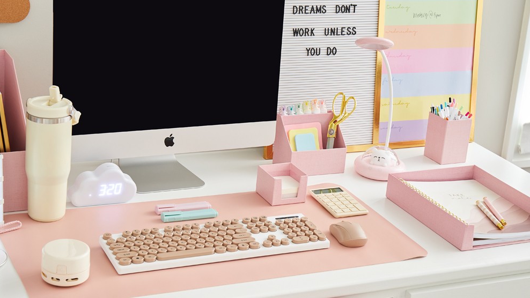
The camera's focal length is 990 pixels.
(1) Which one is deeper in the image, the pink desk mat at (196, 274) or the pink desk organizer at (12, 114)?
Solution: The pink desk organizer is farther.
(2) Checking: how far is the white keyboard at (211, 243) from my camera right now?
Solution: It's about 6.3 feet away.
(3) In this picture, how far from the camera is the white tumbler at (49, 154)?
Solution: The white tumbler at (49, 154) sits about 6.5 feet away.
